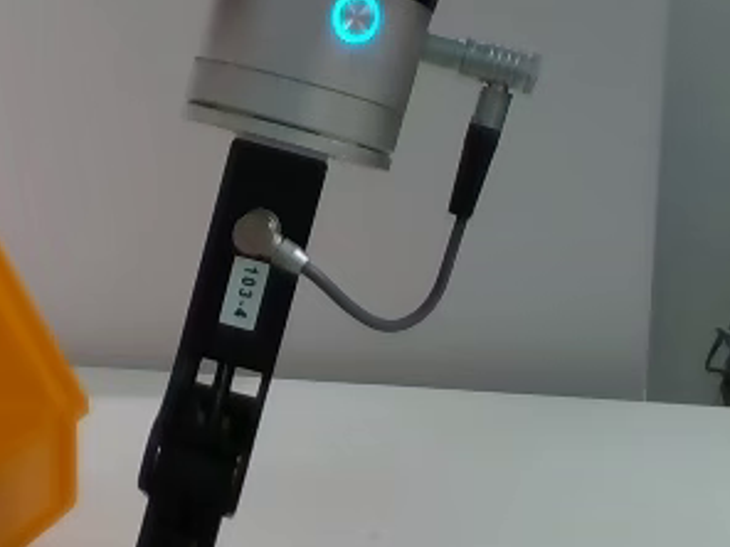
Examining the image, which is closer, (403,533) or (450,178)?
(403,533)

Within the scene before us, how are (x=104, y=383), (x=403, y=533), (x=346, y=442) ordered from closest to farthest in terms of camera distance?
(x=403, y=533) < (x=346, y=442) < (x=104, y=383)

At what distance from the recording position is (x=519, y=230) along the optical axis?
0.785 m

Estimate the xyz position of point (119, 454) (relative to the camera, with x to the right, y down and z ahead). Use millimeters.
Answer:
(-108, 80, 653)

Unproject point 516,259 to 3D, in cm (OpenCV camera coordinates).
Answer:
(7.9, -0.7, 78.8)

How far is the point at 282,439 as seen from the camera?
2.225 feet

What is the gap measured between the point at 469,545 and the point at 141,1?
37.5 centimetres

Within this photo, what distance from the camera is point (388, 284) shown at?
0.798m

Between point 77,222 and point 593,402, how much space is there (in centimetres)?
29.3

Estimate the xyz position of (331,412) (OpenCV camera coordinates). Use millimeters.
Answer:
(-16, 67, 720)

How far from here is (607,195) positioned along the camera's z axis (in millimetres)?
776

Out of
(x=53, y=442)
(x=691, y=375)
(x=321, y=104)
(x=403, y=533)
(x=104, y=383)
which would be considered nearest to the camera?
(x=321, y=104)

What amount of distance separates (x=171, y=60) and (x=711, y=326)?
1632 mm

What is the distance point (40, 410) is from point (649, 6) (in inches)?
15.66

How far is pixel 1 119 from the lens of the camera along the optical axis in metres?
0.808

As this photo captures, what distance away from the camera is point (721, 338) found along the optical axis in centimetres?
207.7

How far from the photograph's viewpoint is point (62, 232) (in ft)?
2.673

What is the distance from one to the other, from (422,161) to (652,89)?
0.391 ft

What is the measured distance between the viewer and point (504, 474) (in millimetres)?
629

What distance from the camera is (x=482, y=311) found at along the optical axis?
2.606ft

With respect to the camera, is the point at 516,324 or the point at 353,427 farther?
the point at 516,324

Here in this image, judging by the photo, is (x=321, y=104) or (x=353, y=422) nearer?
(x=321, y=104)

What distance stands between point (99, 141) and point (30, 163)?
0.135 ft
